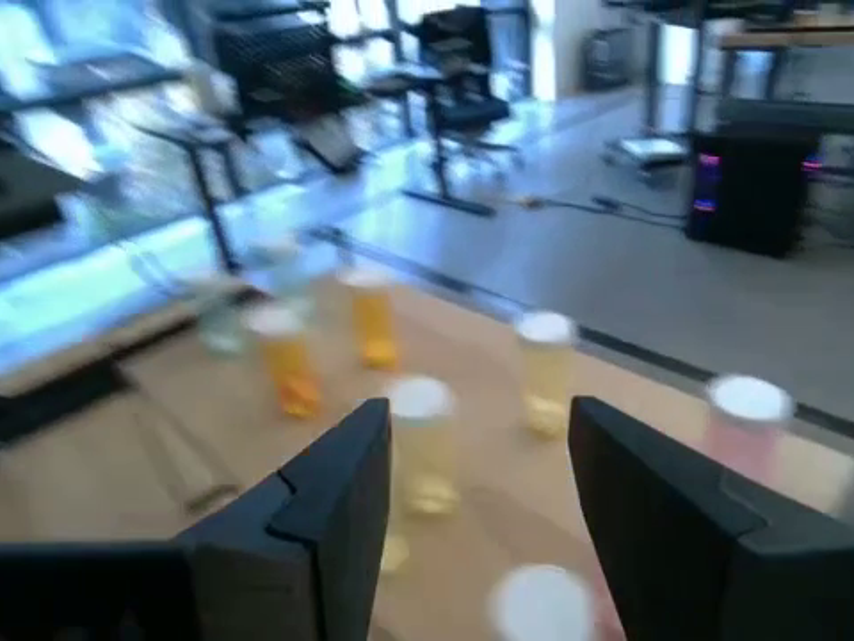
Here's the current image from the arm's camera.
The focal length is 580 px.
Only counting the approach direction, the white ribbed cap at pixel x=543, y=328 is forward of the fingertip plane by 6.2 inches.
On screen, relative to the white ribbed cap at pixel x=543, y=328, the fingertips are lower.
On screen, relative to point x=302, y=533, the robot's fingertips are higher.
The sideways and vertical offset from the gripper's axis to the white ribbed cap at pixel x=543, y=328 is 1.6 inches to the right and 1.7 inches down.
